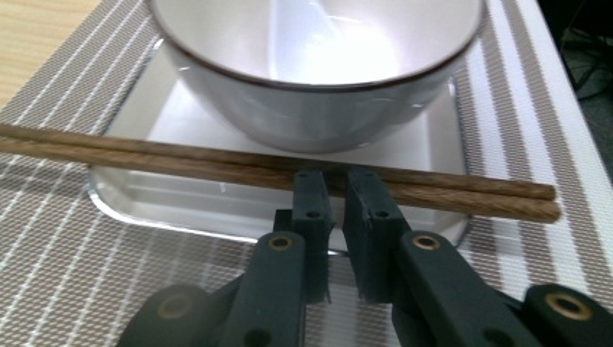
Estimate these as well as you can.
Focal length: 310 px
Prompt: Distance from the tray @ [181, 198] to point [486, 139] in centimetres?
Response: 15 cm.

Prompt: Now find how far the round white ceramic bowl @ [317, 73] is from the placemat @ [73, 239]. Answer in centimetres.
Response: 12 cm.

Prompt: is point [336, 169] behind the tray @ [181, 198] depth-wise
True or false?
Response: False.

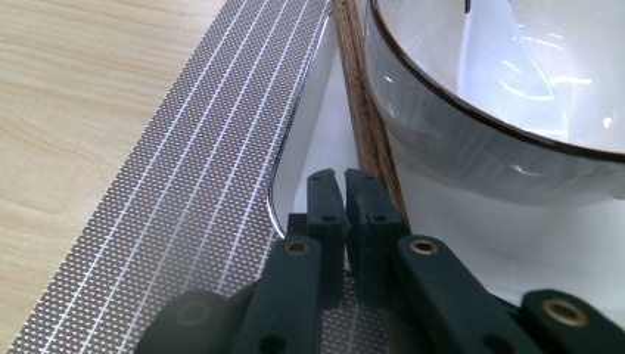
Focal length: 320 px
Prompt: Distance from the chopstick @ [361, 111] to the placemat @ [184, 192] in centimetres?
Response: 8 cm.

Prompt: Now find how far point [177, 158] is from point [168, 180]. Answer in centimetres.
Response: 1 cm.

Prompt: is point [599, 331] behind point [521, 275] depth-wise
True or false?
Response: False.

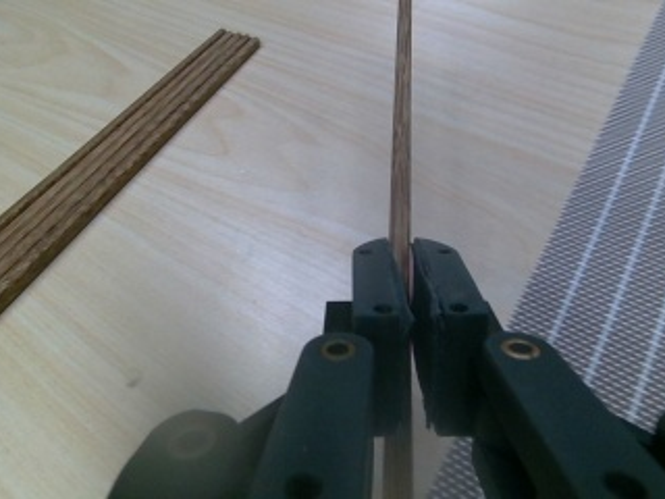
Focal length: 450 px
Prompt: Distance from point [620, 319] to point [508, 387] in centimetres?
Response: 9 cm.

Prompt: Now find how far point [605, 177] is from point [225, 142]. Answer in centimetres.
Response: 15 cm.

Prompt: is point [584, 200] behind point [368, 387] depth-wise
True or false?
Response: True.

